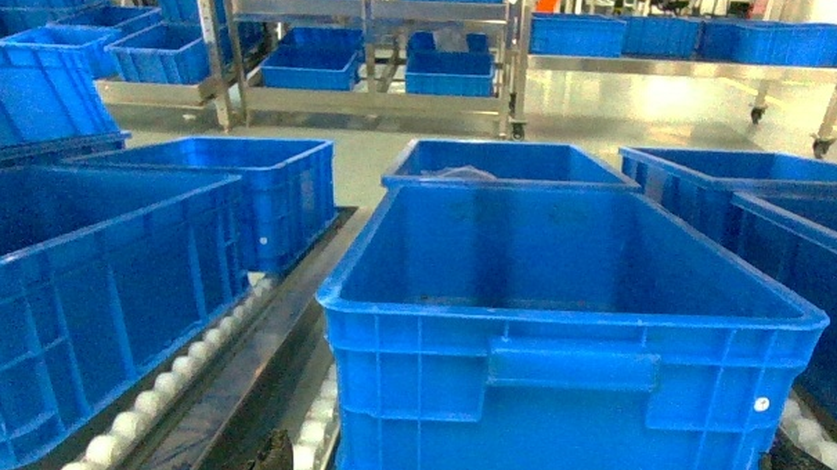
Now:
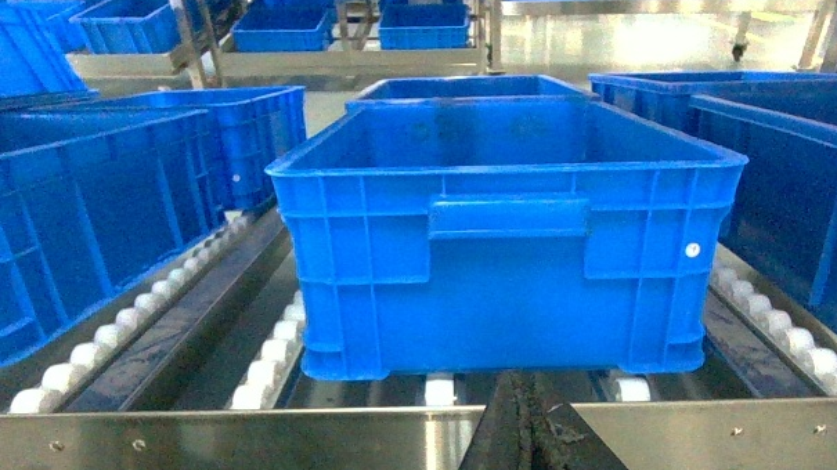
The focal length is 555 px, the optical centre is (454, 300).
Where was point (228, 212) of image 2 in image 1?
[252, 273]
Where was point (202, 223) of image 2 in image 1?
[227, 290]
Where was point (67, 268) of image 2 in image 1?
[91, 354]
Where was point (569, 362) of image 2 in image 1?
out of view
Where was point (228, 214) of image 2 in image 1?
[252, 277]
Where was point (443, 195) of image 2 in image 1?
[504, 339]
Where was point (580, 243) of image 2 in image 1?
[645, 396]
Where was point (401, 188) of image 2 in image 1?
[461, 330]
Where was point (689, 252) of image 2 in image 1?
[758, 406]
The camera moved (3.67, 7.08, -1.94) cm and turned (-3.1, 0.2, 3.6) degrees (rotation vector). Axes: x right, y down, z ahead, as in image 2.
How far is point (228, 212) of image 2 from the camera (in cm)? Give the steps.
Match in image 1: (252, 273)
Lens distortion: small
Without the rotation = (252, 273) rotated by (3.1, -0.2, -3.6) degrees = (247, 256)
Shift in y = 256 - 212 = 44 px
Pixels from centre = 256 - 300 = -44 px
Depth = (focal length * move down - pixels from centre * move ahead) / shift = (555 * 7.08 - (-44) * (-1.94)) / 44 = (3929.4 - 85.36) / 44 = 3844.04 / 44 = 87.4 cm
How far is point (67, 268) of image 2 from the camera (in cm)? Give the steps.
Match in image 1: (91, 354)
Lens distortion: small
Without the rotation = (91, 354) rotated by (3.1, -0.2, -3.6) degrees = (93, 347)
Shift in y = 347 - 268 = 79 px
Pixels from centre = 347 - 300 = 47 px
Depth = (focal length * move down - pixels from centre * move ahead) / shift = (555 * 7.08 - 47 * (-1.94)) / 79 = (3929.4 - (-91.18)) / 79 = 4020.58 / 79 = 50.9 cm
